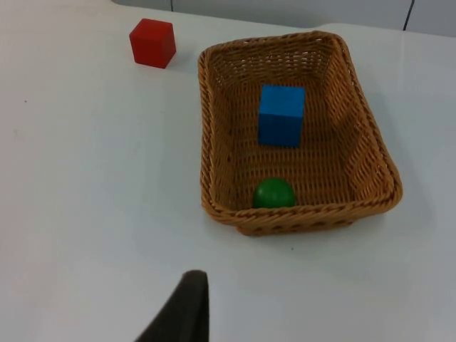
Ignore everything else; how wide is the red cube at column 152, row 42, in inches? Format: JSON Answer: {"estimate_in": 3}
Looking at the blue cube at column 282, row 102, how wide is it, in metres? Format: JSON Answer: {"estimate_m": 0.05}
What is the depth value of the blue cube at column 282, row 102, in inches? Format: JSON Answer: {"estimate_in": 20}
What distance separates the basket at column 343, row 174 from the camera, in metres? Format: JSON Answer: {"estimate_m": 0.50}
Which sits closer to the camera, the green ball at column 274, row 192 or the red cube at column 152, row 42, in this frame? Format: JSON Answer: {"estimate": "green ball"}
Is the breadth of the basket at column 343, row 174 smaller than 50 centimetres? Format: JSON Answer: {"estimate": true}
